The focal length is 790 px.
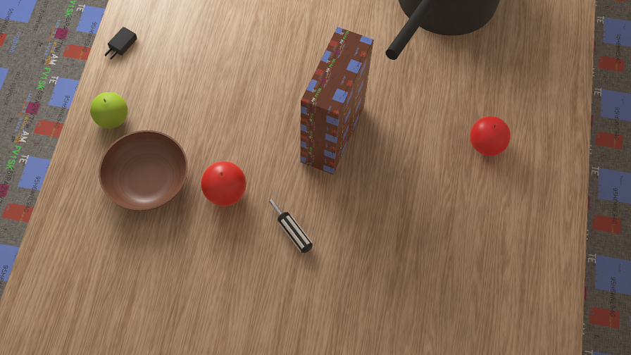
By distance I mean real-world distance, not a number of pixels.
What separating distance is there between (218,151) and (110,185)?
18.9 cm

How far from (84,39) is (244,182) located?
131.5 centimetres

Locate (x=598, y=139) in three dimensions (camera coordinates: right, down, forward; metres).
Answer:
(0.814, -0.108, 2.280)

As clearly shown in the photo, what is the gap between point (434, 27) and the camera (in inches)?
57.62

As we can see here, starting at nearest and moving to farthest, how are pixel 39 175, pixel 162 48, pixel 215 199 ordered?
pixel 215 199, pixel 162 48, pixel 39 175

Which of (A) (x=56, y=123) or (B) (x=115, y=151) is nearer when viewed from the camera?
(B) (x=115, y=151)

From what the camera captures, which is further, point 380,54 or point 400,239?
point 380,54

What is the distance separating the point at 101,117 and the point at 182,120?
13.8 cm

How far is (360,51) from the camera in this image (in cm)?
121.0

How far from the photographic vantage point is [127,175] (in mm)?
1341

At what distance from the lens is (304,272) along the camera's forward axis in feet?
4.191

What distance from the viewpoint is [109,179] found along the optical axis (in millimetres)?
1321

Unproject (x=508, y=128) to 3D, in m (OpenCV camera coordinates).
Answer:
(0.324, -0.082, 1.336)

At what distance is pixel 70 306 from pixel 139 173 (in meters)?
0.246

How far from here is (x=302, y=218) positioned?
4.321ft

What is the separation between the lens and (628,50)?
2412mm

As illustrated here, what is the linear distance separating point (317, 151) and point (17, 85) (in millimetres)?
1364

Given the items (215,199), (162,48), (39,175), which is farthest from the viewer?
(39,175)

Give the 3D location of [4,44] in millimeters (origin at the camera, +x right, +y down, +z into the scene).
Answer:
(-932, -398, 2381)

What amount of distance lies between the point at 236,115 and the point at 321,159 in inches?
7.33

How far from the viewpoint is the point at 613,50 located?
7.912 feet

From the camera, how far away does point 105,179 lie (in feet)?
4.317
